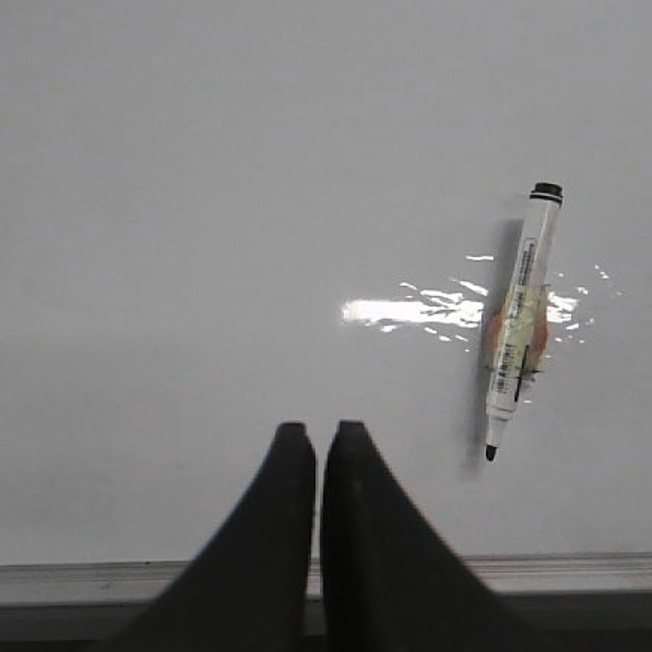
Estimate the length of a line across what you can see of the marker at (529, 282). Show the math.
True size ~ 13.5 cm
Edges: (494, 456), (550, 184)
Apparent size = sqrt((550 - 494)**2 + (456 - 184)**2) = 278 px
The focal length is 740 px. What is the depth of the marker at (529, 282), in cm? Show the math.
Depth = focal length * true size / apparent size = 740 * 13.5 / 278 = 35.9 cm
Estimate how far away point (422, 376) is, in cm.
37.5
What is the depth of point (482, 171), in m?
0.388
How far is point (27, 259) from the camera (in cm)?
37.6
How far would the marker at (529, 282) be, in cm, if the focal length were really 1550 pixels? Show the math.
Depth = focal length * true size / apparent size = 1550 * 13.5 / 278 = 75.3 cm
